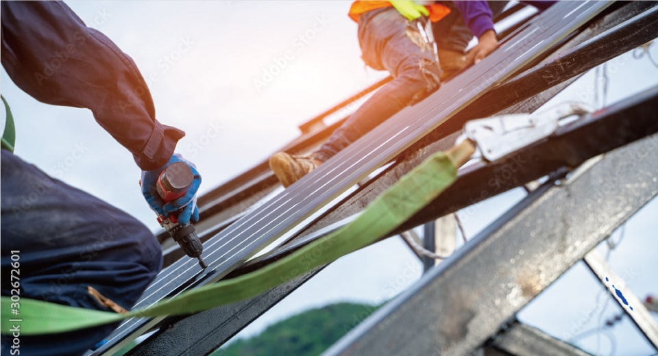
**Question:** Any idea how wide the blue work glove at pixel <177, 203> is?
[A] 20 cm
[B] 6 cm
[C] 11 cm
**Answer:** [C] 11 cm

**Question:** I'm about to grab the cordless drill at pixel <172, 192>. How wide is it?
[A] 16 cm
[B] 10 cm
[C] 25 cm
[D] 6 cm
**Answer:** [D] 6 cm

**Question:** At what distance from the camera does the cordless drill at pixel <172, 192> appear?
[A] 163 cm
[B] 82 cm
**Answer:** [A] 163 cm

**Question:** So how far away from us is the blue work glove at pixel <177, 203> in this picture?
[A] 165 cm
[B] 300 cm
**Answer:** [A] 165 cm

